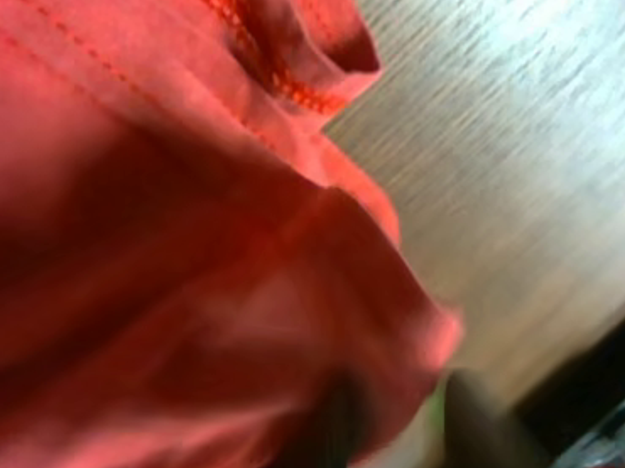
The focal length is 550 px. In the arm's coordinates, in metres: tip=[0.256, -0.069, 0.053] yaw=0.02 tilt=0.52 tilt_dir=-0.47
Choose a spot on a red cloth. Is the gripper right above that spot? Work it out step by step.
Red cloth: pixel (134, 277)
Going straight down, the gripper lands at: (333, 287)
Error right in the picture ≈ -0.038 m
Error up in the picture ≈ -0.004 m
Picture right, in the arm's axes = (cos(yaw), sin(yaw)) = (cos(0.02), sin(0.02)) = (1.000, 0.020)
Picture up, in the arm's axes = (-sin(yaw), cos(yaw)) = (-0.020, 1.000)
Move = error right * picture right + error up * picture up = -0.038 * (1.000, 0.020) + (-0.004) * (-0.020, 1.000) = (-0.038, -0.005) m
Goal = tip + move = (0.256, -0.069) + (-0.038, -0.005) = (0.218, -0.074) m
Distance to move = sqrt((-0.038)^2 + (-0.005)^2) = 0.038 m
Lined up (within 0.02 m)? 0.038 >= 0.02, so no
